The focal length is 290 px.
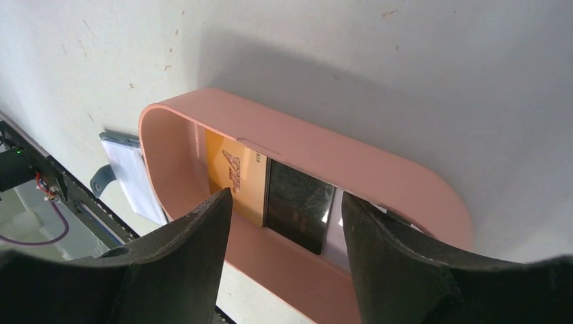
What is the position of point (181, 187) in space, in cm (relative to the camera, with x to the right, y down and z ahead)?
(-7.9, 1.9, 21.4)

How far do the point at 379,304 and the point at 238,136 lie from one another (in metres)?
0.088

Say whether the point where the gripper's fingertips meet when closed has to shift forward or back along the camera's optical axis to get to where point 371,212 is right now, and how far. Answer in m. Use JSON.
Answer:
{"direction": "back", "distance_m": 0.041}

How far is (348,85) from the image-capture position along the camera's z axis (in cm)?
13.6

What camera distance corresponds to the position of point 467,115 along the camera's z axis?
114mm

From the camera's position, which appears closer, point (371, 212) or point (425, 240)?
point (425, 240)

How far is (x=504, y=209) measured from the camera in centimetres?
12.2

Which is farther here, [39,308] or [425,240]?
[425,240]

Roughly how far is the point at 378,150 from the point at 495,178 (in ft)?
0.159

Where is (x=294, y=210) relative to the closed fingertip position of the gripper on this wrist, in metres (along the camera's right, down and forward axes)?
(0.005, 0.014, 0.035)

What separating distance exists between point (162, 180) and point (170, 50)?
0.089m

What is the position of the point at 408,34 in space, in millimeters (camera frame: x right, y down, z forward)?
(47, -50, 113)

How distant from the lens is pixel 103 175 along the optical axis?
0.331 meters

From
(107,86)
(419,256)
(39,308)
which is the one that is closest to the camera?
(39,308)

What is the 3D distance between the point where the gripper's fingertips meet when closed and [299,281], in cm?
6.8

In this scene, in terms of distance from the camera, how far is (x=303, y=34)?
0.450 ft

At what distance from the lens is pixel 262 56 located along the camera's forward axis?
156mm

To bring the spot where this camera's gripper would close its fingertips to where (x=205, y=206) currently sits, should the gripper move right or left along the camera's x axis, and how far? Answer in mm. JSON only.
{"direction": "left", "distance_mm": 31}

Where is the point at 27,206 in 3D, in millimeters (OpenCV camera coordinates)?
(-757, 128, 833)

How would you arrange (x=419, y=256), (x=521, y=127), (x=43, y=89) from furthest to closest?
1. (x=43, y=89)
2. (x=521, y=127)
3. (x=419, y=256)

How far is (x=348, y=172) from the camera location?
0.122 metres

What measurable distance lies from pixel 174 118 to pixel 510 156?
17.6cm

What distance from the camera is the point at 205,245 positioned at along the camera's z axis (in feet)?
0.331

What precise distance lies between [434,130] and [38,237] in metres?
1.131

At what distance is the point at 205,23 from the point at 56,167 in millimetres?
462

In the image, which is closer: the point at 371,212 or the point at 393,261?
the point at 393,261

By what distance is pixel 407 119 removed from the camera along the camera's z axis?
128 millimetres
